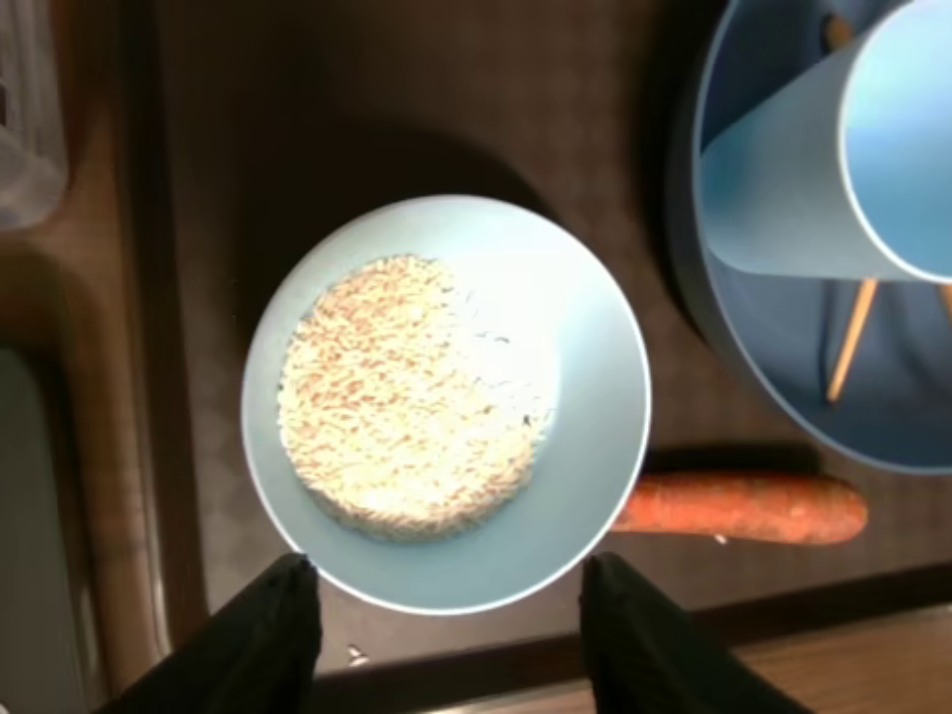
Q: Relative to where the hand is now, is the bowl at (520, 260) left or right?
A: right
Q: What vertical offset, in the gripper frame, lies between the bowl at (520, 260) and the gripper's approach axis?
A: up by 8 mm
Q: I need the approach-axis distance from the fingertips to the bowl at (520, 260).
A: 133 mm
